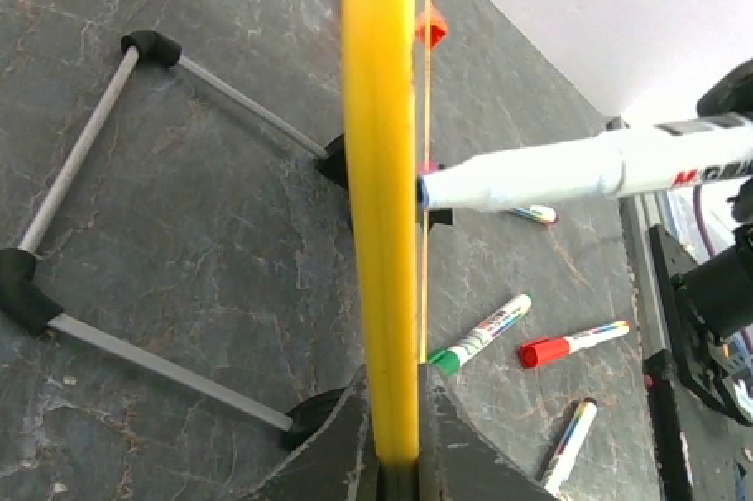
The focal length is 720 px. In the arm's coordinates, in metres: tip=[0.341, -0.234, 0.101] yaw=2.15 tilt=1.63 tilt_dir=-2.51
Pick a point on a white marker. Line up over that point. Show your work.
White marker: at (626, 162)
Going straight down, the gripper lands at: (402, 378)
Error right in the image: about -0.012 m (as if seen from straight overhead; perspective puts the point's pixel right of the landing spot)
Error up in the image: about -0.007 m (as if seen from straight overhead; perspective puts the point's pixel above the landing spot)
Image right, in the arm's axes = (cos(yaw), sin(yaw)) = (cos(2.15), sin(2.15)) = (-0.547, 0.837)
Image up, in the arm's axes = (-sin(yaw), cos(yaw)) = (-0.837, -0.547)
Move = error right * image right + error up * image up = -0.012 * (-0.547, 0.837) + (-0.007) * (-0.837, -0.547) = (0.012, -0.006) m
Goal = tip + move = (0.341, -0.234) + (0.012, -0.006) = (0.353, -0.240) m
Distance to move = sqrt(0.012^2 + (-0.006)^2) = 0.013 m
Lined up before moving (within 0.02 m)? 0.013 < 0.02, so yes
